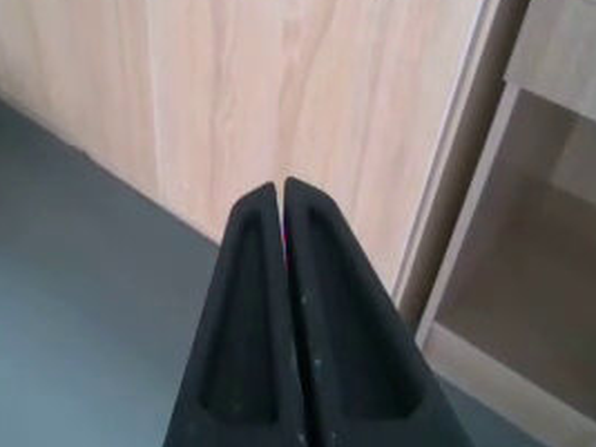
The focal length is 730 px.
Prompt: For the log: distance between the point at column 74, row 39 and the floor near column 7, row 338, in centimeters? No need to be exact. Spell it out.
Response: Forty-five centimetres

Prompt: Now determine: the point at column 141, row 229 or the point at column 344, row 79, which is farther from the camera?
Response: The point at column 141, row 229

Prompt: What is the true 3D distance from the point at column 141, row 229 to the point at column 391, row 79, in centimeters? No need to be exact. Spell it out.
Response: Fifty-six centimetres

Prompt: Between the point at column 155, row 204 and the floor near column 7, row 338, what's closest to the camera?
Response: The floor near column 7, row 338

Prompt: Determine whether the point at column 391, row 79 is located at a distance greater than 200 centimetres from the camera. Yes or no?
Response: No

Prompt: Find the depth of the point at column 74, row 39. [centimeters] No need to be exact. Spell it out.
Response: One hundred seven centimetres

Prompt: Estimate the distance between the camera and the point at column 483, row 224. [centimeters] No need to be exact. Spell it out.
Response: One hundred centimetres

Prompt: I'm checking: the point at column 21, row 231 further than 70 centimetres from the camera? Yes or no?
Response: Yes

